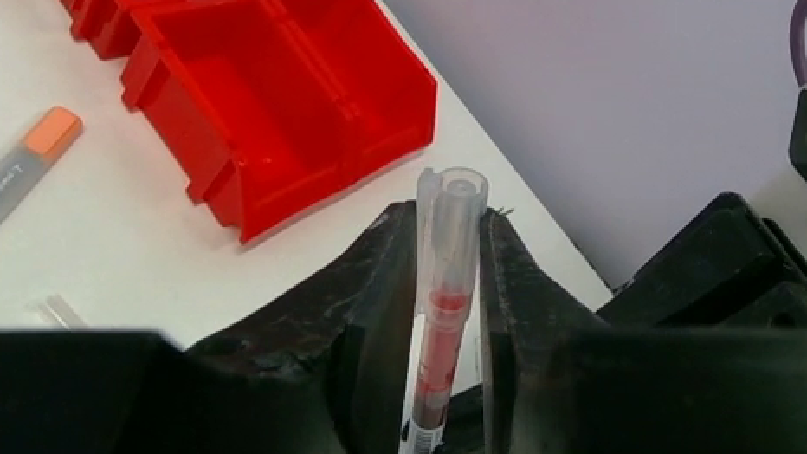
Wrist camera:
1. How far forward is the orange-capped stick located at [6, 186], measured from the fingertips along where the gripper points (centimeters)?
About 16.7 centimeters along the axis.
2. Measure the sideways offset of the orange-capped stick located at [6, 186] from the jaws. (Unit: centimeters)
28.9 centimeters to the left, approximately.
